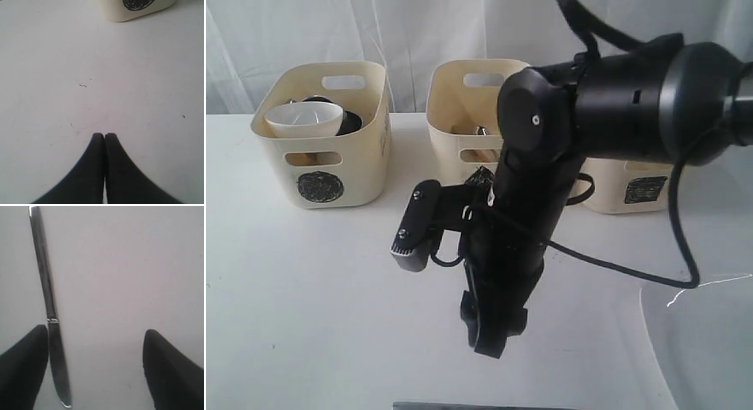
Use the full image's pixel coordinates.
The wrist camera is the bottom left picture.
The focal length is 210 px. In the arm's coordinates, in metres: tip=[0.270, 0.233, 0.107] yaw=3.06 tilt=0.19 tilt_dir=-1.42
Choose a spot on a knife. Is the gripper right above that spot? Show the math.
Knife: at (49, 308)
Going straight down, the gripper lands at: (99, 311)
Offset right in the image ≈ -0.054 m
Offset up in the image ≈ 0.002 m
Image right, in the arm's axes = (cos(yaw), sin(yaw)) = (cos(3.06), sin(3.06)) = (-0.997, 0.082)
Image up, in the arm's axes = (-sin(yaw), cos(yaw)) = (-0.082, -0.997)
Move = offset right × image right + offset up × image up = -0.054 × (-0.997, 0.082) + 0.002 × (-0.082, -0.997) = (0.054, -0.006) m
New position = tip + move = (0.270, 0.233) + (0.054, -0.006) = (0.324, 0.227) m
Length of the move = √(0.054² + (-0.006)²) = 0.054 m
Lined up (within 0.02 m)? 0.054 ≥ 0.02, so no
